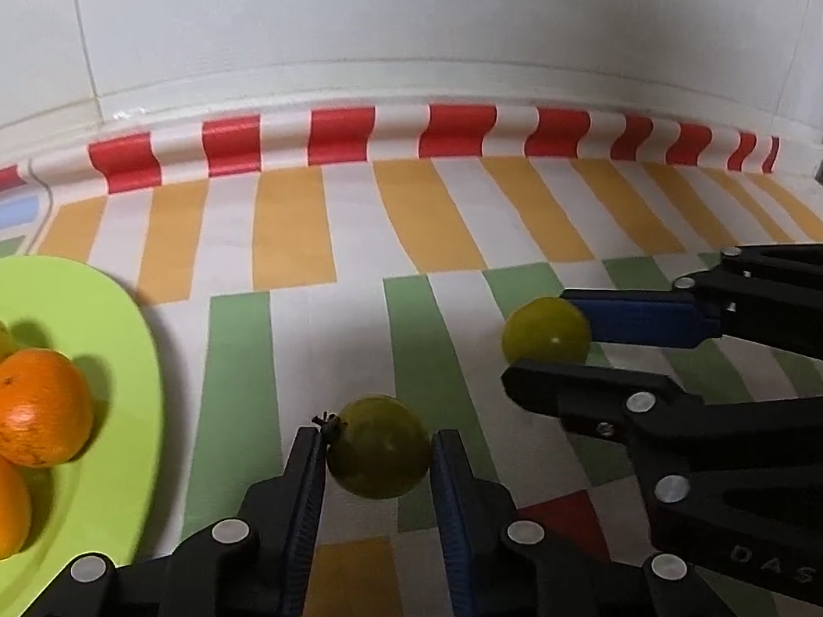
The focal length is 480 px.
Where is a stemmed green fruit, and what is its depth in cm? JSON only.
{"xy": [379, 454], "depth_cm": 11.5}
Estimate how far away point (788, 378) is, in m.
0.18
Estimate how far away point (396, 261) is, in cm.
22.8
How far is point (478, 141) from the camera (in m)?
0.29
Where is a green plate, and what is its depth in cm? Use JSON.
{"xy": [110, 493], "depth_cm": 12.7}
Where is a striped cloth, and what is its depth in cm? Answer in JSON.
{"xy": [297, 228], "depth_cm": 24.4}
